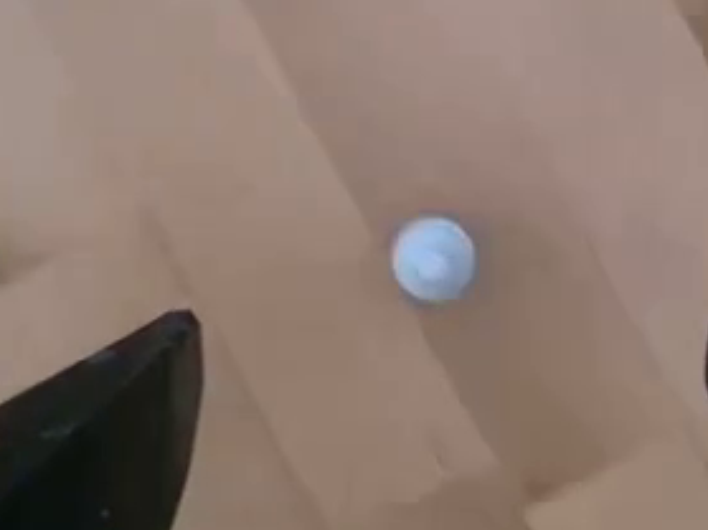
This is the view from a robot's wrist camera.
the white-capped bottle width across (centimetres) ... 1.9
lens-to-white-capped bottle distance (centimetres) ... 17.6
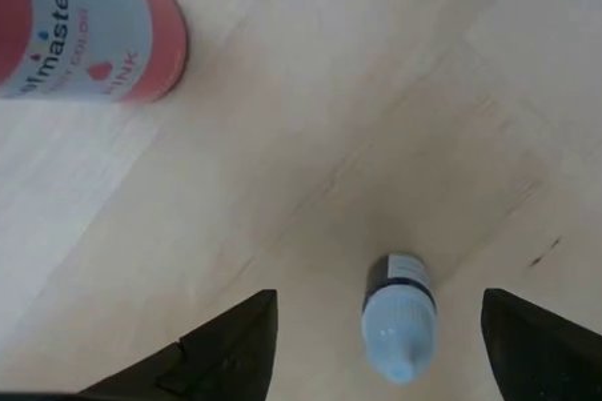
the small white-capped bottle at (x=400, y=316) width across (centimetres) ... 1.8
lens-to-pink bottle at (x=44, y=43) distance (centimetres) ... 7.2
